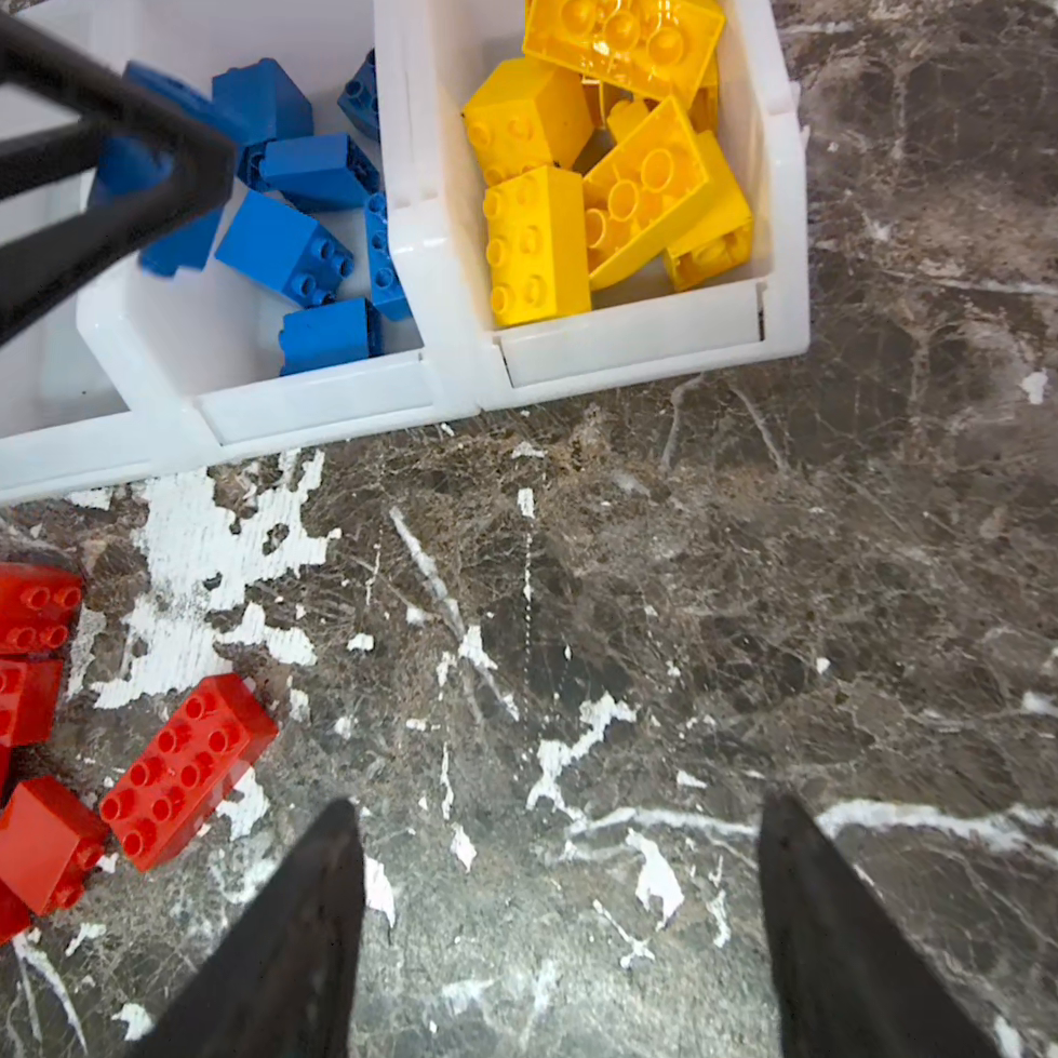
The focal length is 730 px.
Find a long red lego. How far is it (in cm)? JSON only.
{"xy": [219, 732], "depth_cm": 27.5}
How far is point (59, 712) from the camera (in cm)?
31.8
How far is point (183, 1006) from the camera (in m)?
0.064
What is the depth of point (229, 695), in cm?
28.5
